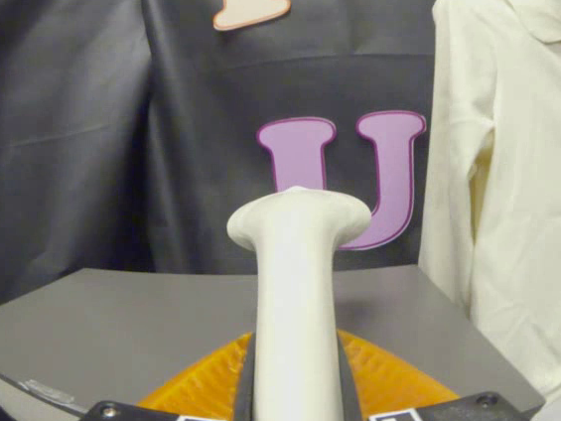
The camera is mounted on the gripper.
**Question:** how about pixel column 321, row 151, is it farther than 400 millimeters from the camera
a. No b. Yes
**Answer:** b

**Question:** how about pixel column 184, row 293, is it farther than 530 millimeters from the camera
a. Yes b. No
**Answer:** b

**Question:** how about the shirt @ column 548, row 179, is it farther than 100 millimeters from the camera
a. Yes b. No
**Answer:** a

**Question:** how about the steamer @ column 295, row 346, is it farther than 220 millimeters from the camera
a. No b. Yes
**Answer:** a

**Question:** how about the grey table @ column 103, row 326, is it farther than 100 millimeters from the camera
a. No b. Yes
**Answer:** b

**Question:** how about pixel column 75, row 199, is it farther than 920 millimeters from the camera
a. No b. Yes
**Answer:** a

